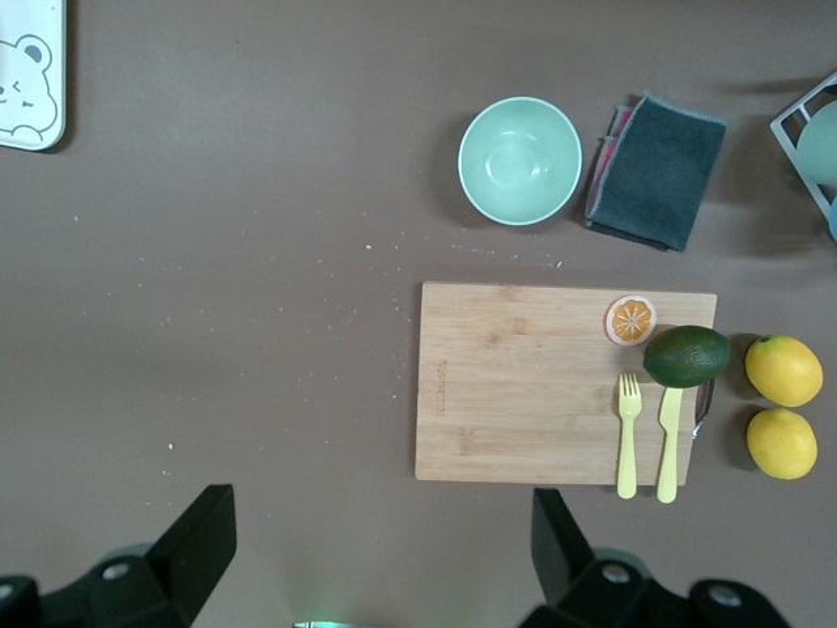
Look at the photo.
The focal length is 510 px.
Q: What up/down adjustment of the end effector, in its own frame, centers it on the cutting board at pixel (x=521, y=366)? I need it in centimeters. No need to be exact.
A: Down by 4 cm
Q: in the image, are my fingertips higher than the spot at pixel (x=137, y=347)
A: No
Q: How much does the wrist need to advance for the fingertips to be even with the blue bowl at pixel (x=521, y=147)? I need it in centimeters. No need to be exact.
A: 38 cm
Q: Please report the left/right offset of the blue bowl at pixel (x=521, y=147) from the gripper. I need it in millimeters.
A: Right by 117 mm
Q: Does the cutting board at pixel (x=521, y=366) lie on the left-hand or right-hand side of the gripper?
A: Right
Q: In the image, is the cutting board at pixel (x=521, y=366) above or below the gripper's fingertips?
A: Above
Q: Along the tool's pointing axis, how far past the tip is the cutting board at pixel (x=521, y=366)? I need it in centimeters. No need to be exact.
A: 40 cm
